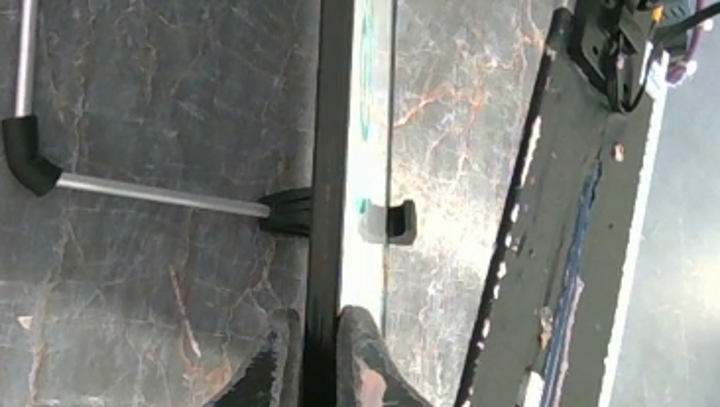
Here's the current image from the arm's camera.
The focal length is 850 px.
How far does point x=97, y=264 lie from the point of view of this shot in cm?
27.9 cm.

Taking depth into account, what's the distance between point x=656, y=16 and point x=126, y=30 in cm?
40.6 cm.

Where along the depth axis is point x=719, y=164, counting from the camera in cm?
65.3 cm.

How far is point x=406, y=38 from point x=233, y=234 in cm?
14.0 cm.

